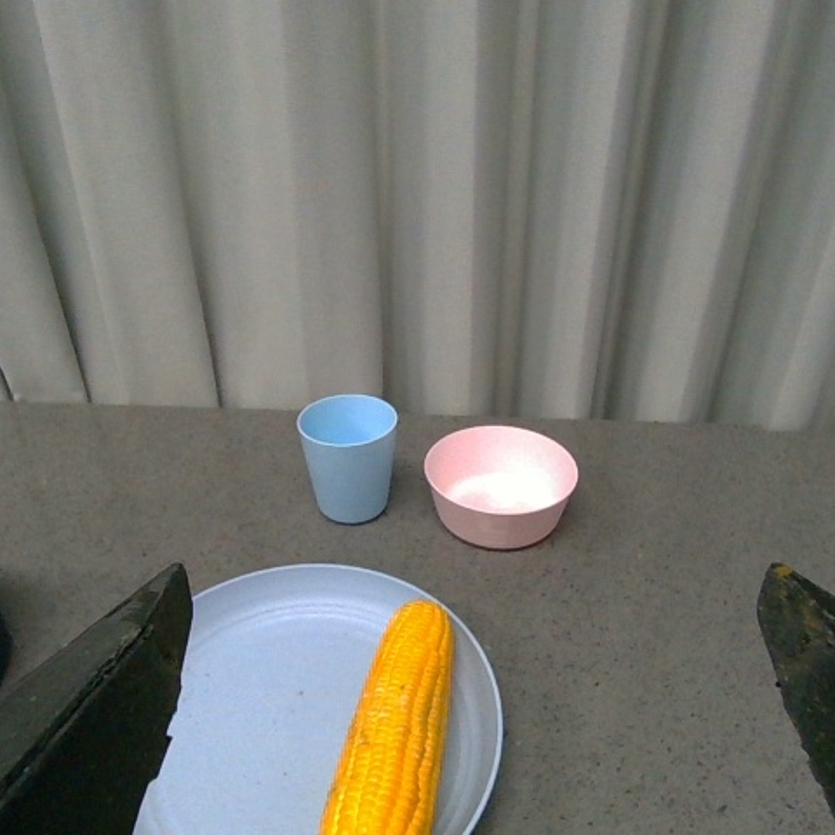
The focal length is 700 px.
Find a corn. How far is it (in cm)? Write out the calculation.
Location: (390, 721)
Opposite edges: (355, 714), (448, 728)
Span in the image = √((448 − 355)² + (728 − 714)²) = 94 px
True span ≈ 4.8 cm
Distance from the camera = focal length × true span ÷ span in the image = 700 × 4.8 ÷ 94 = 35.7 cm
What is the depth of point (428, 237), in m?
0.631
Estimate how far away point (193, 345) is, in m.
0.697
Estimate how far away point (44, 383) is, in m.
0.729
